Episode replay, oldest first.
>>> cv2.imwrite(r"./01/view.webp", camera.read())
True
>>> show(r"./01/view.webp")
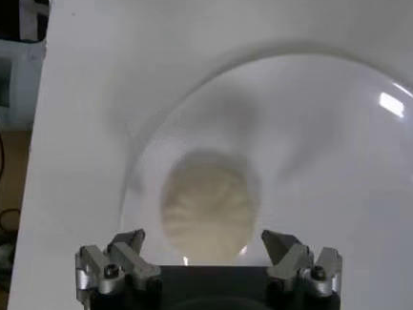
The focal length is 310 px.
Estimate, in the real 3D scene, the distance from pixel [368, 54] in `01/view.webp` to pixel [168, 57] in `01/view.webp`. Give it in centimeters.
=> Roughly 18.9 cm.
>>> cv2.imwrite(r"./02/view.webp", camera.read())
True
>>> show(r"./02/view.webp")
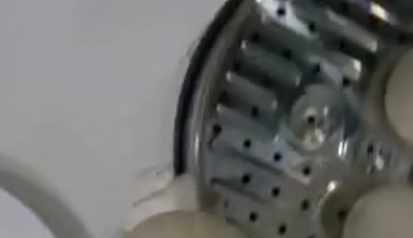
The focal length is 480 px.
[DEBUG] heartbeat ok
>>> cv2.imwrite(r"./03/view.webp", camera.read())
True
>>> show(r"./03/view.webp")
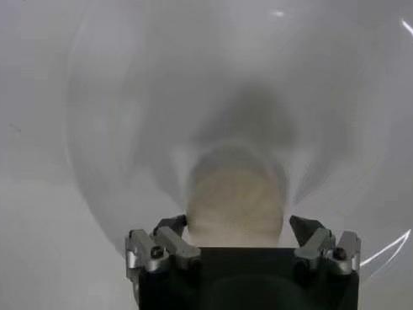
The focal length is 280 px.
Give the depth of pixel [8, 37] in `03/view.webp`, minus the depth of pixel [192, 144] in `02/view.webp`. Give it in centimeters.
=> -7.1 cm.
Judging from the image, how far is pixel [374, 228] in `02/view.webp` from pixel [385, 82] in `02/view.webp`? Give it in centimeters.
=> Roughly 10.8 cm.
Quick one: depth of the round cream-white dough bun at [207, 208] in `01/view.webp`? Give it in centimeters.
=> Roughly 24.1 cm.
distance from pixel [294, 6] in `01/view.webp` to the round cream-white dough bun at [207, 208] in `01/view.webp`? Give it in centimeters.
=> Roughly 20.8 cm.
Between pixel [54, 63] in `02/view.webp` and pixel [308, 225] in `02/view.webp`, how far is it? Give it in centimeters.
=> Roughly 27.9 cm.
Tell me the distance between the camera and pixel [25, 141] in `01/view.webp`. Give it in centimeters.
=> Roughly 97.5 cm.
